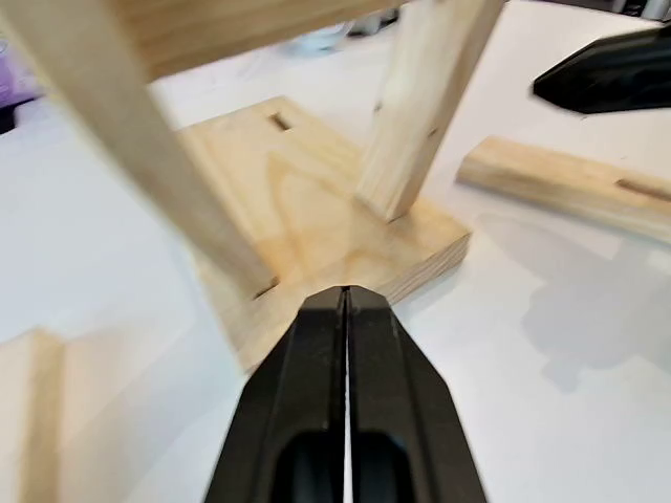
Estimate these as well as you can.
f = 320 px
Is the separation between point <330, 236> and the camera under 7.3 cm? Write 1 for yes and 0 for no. 0
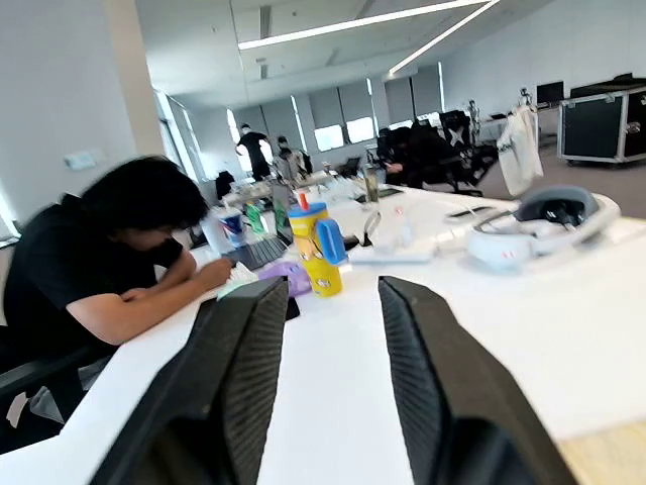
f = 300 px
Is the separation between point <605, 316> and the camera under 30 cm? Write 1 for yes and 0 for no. 0
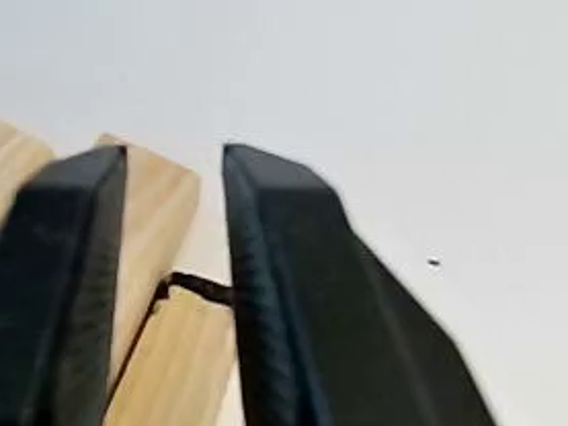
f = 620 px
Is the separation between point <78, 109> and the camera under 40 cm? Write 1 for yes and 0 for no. 1
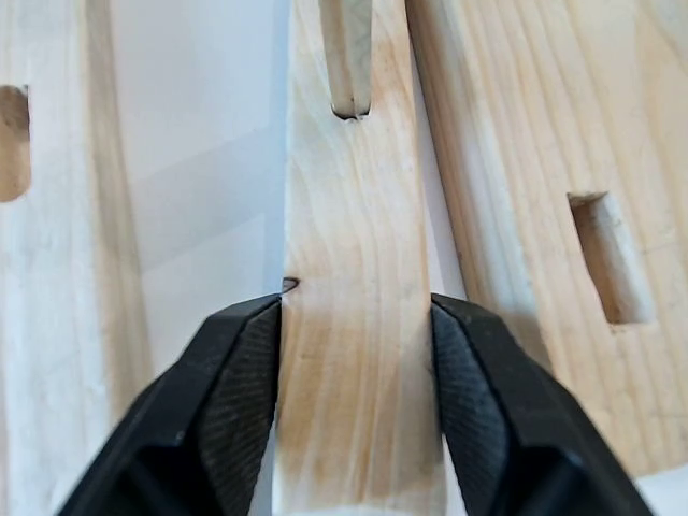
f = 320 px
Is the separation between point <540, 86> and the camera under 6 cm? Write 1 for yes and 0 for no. 0
